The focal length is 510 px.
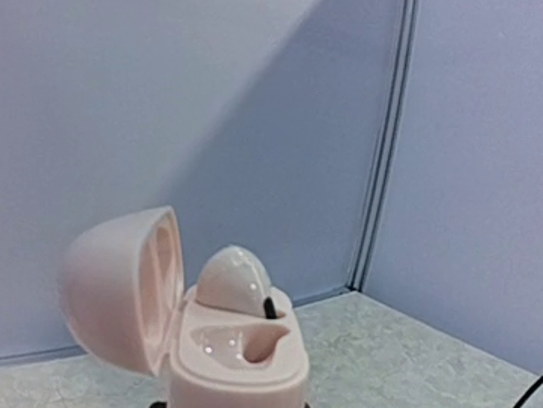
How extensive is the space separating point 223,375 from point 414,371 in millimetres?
786

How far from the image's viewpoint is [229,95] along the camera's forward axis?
0.755 metres

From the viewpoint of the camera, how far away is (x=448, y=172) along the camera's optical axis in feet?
3.228

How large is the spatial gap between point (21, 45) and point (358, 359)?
2.181ft

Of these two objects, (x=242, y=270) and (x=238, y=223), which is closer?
(x=242, y=270)

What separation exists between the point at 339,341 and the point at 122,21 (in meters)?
0.603

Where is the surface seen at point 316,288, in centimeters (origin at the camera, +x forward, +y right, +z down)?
(105.5, 9.4, 17.5)

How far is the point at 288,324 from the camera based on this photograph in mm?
82

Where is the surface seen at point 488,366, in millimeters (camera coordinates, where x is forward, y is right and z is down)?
(818, 380, 287)

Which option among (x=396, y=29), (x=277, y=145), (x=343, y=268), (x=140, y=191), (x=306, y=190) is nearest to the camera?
(x=140, y=191)

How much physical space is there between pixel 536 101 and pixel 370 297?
1.805ft

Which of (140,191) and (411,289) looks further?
(411,289)

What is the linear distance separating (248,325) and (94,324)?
0.025 meters

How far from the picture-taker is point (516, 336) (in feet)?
2.891

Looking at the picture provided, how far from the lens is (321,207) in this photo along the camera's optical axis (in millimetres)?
992

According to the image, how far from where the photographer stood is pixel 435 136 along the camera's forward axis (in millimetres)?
1004

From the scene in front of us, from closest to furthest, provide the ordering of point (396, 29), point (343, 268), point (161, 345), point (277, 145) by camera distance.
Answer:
point (161, 345) < point (277, 145) < point (396, 29) < point (343, 268)

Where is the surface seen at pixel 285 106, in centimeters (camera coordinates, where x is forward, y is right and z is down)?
(84.6, 2.3, -16.3)

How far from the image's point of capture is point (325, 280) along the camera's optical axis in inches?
42.33

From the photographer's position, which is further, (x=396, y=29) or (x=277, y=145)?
(x=396, y=29)

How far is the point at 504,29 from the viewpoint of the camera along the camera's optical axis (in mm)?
875

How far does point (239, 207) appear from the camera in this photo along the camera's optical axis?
0.837 metres
